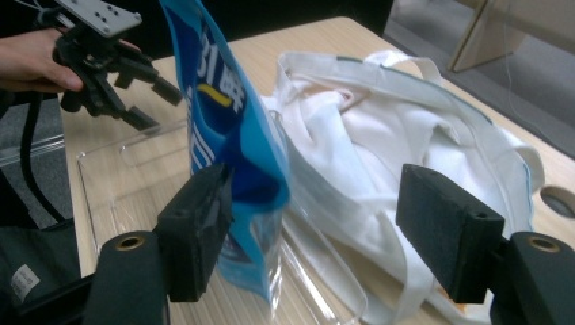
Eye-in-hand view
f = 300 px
The straight-line distance between pixel (490, 156) and the tote bag at (408, 129) is 8.6 cm.
Comparing pixel (490, 156) and pixel (407, 84), the smaller distance from the camera belongs to pixel (490, 156).
The camera sees the tote bag at (408, 129) at a depth of 34.2 cm.
